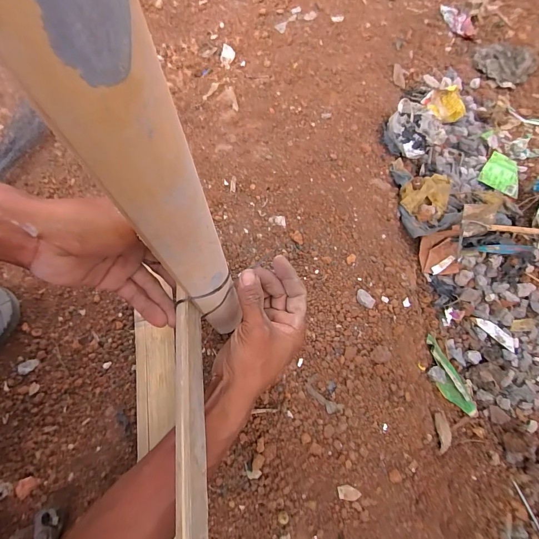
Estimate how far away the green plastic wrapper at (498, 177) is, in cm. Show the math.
Edges: (479, 172), (518, 192)
Real size ≈ 8.0 cm
Size in pixels = √((518 - 479)² + (192 - 172)²) = 44 px
Focal length ≈ 320 px
Distance from the camera = focal length · real size / size in pixels = 320 · 8.0 / 44 = 58.2 cm
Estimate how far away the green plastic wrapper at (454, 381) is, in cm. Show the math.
Edges: (426, 341), (476, 413)
Real size ≈ 13.0 cm
Size in pixels = √((476 - 426)² + (413 - 341)²) = 88 px
Distance from the camera = focal length · real size / size in pixels = 320 · 13.0 / 88 = 47.3 cm
